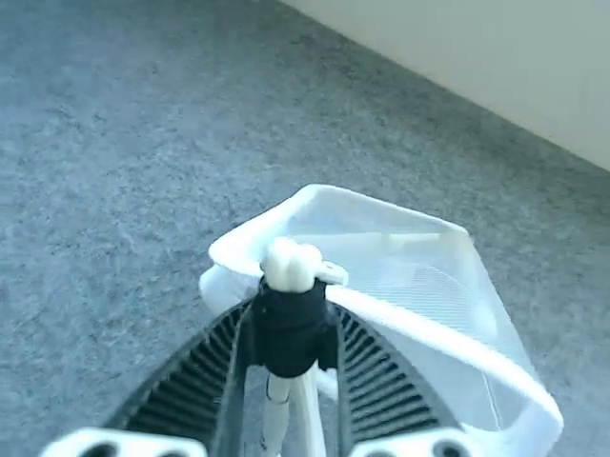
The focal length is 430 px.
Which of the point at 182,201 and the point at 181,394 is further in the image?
the point at 182,201

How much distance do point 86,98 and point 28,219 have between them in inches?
5.17

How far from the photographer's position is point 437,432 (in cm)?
7.6

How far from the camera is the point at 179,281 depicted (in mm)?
270

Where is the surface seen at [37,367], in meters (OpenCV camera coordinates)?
(-0.145, 0.072, 0.223)

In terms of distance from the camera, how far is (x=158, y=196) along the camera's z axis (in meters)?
0.309

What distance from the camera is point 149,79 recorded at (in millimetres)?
391

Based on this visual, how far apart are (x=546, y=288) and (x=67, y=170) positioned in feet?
1.196

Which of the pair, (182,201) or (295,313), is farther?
(182,201)

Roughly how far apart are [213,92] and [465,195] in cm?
24.7

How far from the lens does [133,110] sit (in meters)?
0.361

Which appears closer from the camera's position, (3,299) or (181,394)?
(181,394)

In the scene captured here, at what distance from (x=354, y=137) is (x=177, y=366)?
329 millimetres

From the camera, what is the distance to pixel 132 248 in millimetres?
279

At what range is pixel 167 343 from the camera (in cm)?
24.4

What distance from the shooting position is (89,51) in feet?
1.316

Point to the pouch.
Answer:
[410, 271]

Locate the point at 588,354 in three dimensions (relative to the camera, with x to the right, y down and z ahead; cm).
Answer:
(18.9, 8.7, 29.9)
